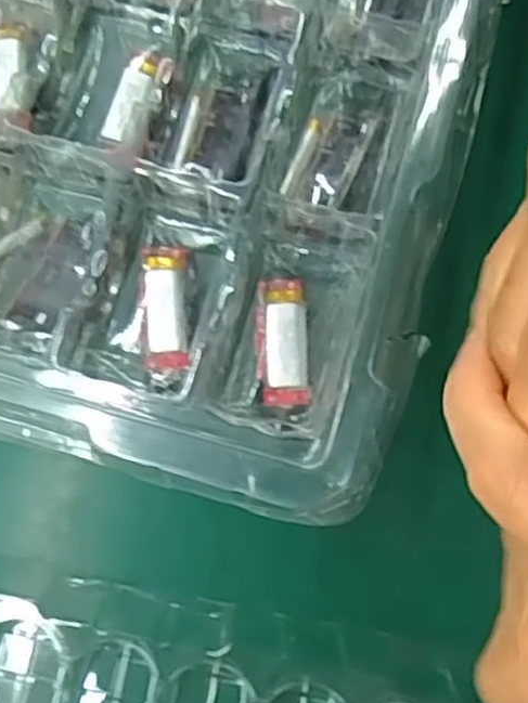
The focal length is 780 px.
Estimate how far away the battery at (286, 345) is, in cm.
26.6
